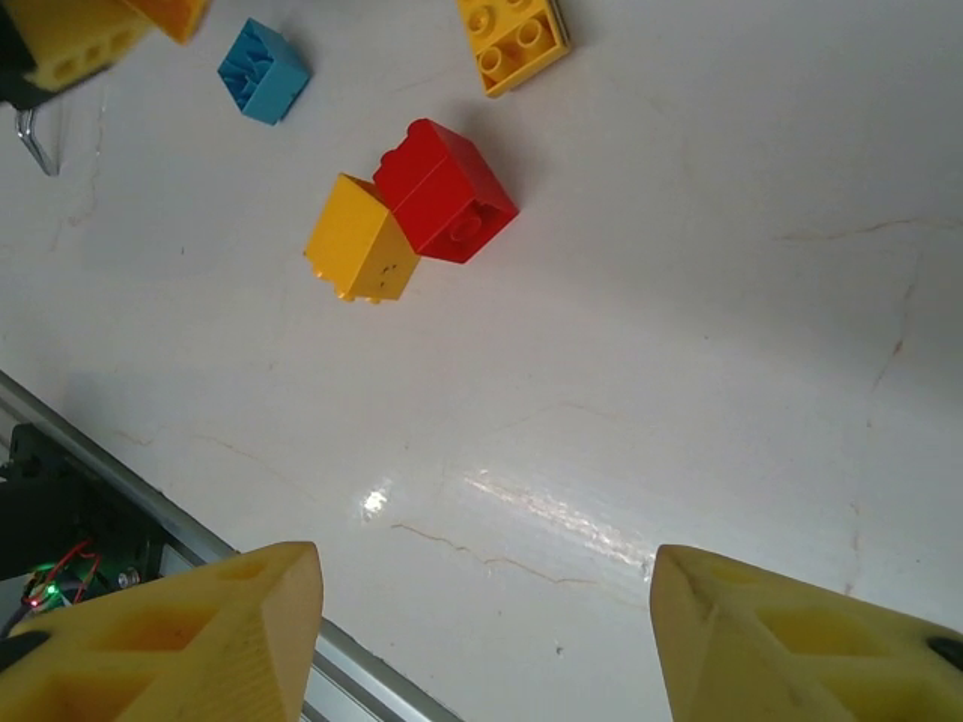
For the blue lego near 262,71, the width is forty millimetres.
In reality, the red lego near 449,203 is thirty-nine millimetres wide.
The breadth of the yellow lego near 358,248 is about forty-two millimetres.
